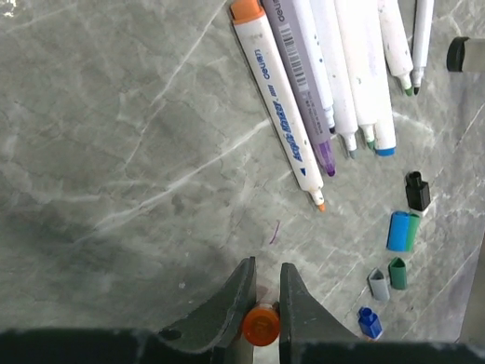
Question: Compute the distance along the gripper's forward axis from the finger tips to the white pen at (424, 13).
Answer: Estimated 0.150 m.

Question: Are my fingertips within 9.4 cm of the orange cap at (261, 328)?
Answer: yes

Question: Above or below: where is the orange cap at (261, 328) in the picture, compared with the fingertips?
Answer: In the picture, the orange cap at (261, 328) is below the fingertips.

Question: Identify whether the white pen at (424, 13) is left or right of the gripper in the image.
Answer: Right, I think.

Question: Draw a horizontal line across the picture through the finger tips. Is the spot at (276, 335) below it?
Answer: Yes.

